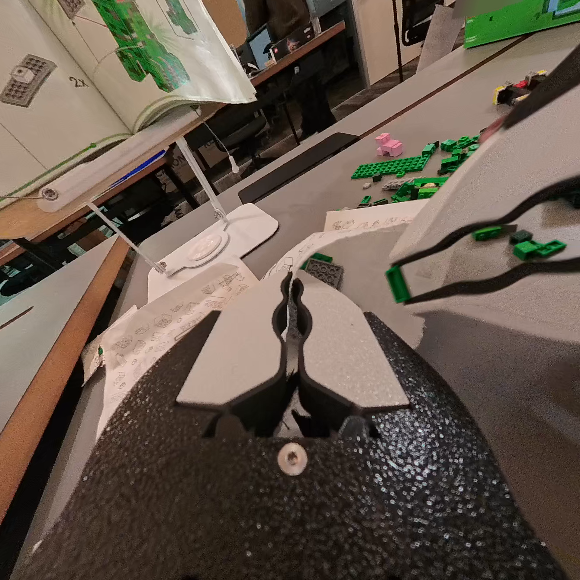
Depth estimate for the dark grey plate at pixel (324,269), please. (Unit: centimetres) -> About 12.1 centimeters.
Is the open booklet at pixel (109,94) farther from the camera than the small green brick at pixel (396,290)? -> Yep.
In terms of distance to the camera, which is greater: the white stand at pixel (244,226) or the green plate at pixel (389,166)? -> The white stand.
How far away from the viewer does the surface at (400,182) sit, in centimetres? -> About 28.3 centimeters.
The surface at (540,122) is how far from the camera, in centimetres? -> About 6.8 centimeters.
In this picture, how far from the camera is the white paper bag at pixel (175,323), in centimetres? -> About 29.4 centimeters.
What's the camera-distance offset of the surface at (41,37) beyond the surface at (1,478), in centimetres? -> About 3.4 centimeters.
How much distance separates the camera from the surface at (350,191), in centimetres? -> About 33.7 centimeters.
